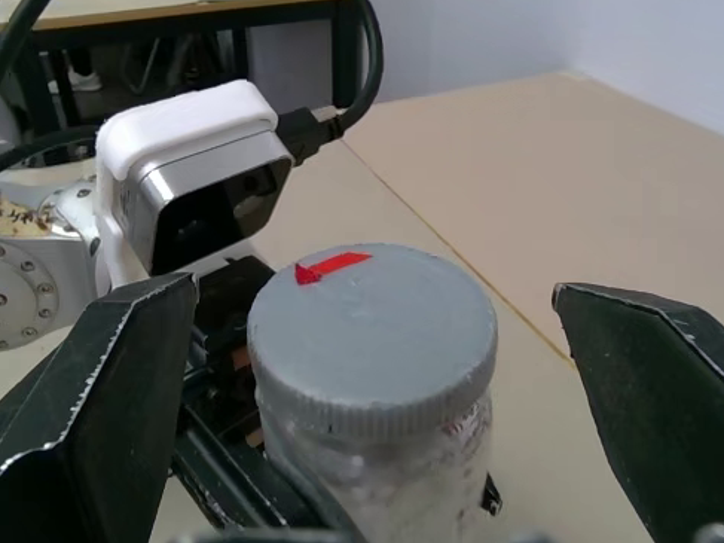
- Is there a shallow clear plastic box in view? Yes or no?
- no
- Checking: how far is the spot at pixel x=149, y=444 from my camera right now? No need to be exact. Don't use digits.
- three inches
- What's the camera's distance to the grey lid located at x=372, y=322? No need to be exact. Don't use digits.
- four inches
